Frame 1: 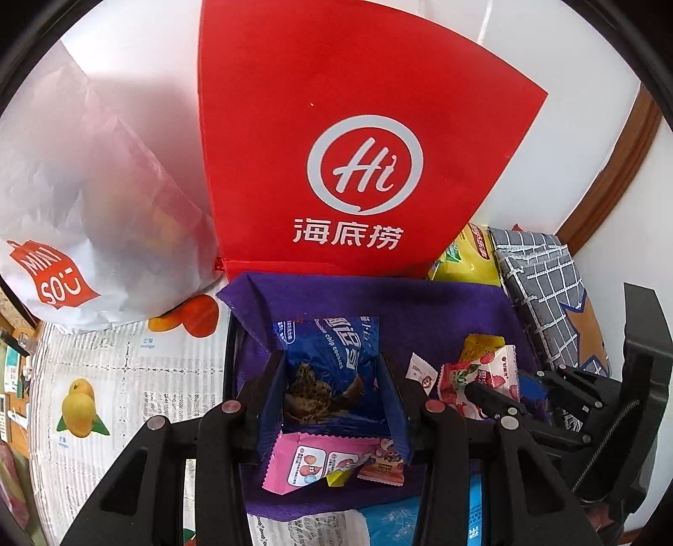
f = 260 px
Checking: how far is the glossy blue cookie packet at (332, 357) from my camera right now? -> roughly 4.2 in
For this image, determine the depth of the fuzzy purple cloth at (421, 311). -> roughly 11.2 in
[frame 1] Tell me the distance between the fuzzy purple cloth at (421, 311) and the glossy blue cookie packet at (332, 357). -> roughly 8.1 in
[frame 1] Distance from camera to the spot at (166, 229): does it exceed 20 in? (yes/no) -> no
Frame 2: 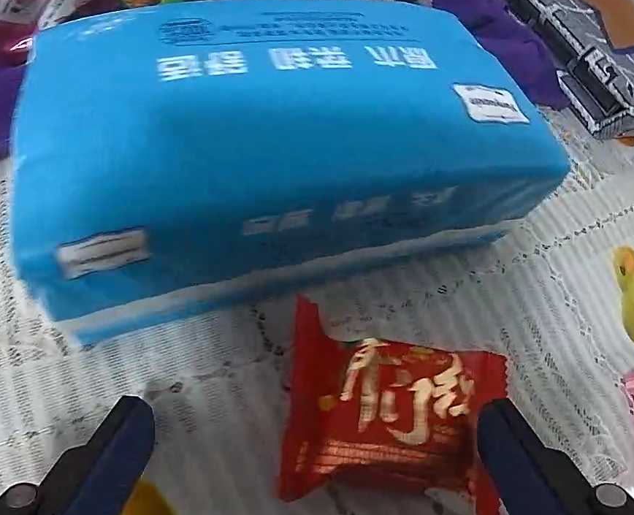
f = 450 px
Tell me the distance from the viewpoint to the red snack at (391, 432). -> roughly 4.1 in
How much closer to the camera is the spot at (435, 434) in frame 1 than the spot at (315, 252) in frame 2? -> 2.1 in
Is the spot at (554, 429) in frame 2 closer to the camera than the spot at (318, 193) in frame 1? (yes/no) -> yes
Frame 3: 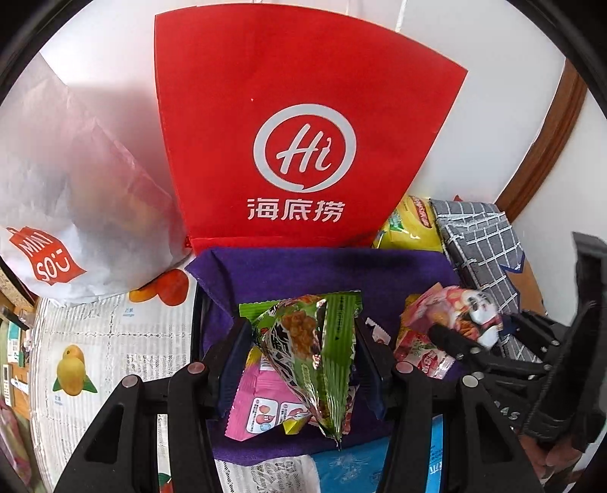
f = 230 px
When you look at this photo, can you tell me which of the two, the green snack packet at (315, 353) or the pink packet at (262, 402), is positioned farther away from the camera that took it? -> the pink packet
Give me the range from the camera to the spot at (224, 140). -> roughly 5.9 in
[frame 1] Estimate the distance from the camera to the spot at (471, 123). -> roughly 5.1 in
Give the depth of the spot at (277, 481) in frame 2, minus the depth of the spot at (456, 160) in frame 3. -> -8.3 in
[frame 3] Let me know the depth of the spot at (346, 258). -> roughly 10.9 in
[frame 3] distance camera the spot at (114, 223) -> roughly 6.2 in
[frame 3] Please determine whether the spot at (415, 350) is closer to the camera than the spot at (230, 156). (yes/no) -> no
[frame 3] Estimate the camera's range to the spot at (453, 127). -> roughly 10.5 in
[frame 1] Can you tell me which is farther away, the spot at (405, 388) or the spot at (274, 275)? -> the spot at (274, 275)
